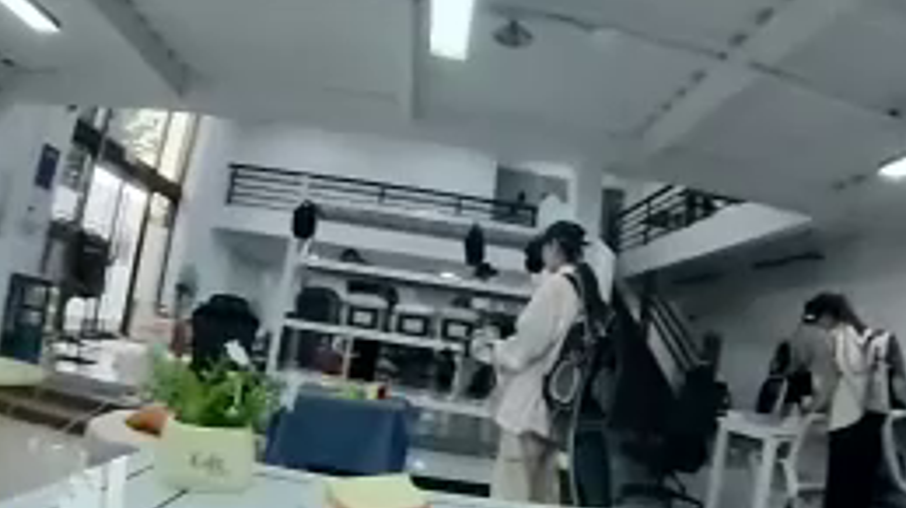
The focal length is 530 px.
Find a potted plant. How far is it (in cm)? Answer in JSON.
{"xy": [218, 404], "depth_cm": 63.4}
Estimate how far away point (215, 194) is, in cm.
459.6
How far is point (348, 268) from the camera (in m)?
3.580
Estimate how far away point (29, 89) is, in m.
3.751
